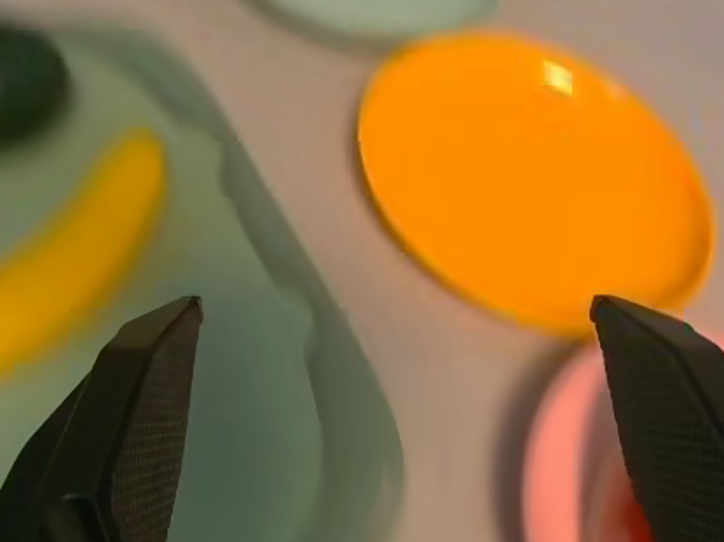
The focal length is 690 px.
How far away does pixel (283, 379) sit from the point where this was shot, in centimeters? Number only.
28
At what distance from the camera does pixel (96, 44) appear, in centimeters? Number only.
35
Identify whichever of pixel (567, 382) and pixel (491, 166) lies farther from the camera.
pixel (491, 166)
please estimate depth for pixel (198, 135)
[centimeters] Number only.
34
how far apart pixel (567, 382) and pixel (96, 44)
[centimeters] Number only.
28
How much distance separates the camera from pixel (513, 68), in centimeters? Number only.
40
What's the camera's distance to pixel (534, 68), in centimeters? Number only.
40
